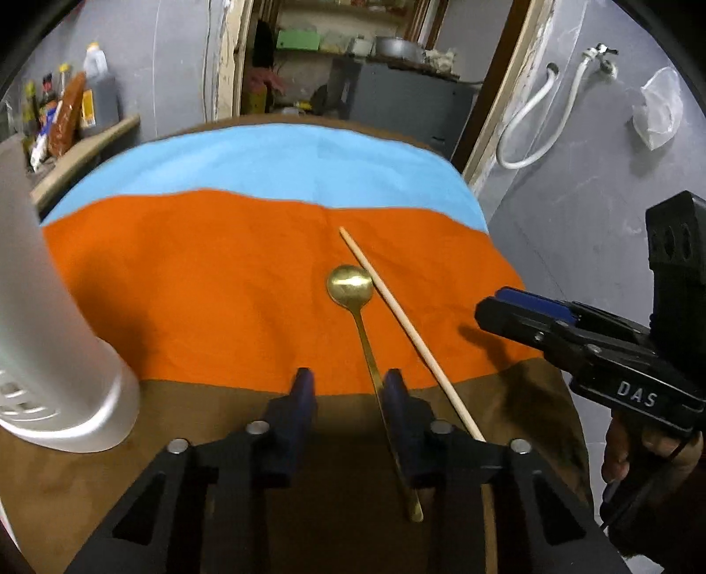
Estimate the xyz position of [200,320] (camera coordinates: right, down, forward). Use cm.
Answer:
(-8.0, 0.7, 13.1)

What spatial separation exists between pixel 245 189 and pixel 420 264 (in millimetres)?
156

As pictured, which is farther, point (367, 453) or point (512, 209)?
point (512, 209)

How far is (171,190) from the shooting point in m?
0.181

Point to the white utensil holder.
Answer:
[58, 353]

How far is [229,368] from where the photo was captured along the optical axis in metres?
0.121

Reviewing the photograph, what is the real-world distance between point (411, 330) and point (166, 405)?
5.36 inches

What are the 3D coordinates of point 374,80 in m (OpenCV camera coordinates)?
(0.089, -0.789, 0.696)

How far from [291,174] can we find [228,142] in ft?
0.325

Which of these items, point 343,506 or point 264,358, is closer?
point 343,506

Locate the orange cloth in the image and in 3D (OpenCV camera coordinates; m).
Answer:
[199, 287], at (-0.088, -0.012, 0.142)

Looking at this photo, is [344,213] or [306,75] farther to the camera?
[306,75]

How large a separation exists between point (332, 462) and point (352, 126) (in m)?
0.371

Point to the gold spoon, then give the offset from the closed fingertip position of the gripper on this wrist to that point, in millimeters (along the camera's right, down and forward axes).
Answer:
(351, 285), offset (2, -48, 30)

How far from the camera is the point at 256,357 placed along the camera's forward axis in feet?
0.418

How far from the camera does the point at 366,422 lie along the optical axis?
0.392 ft

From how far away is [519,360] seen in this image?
160 mm

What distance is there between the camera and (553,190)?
534mm

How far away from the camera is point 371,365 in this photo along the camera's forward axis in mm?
139

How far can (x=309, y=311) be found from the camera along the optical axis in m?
0.150

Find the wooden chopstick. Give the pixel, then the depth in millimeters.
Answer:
[412,333], 151 millimeters
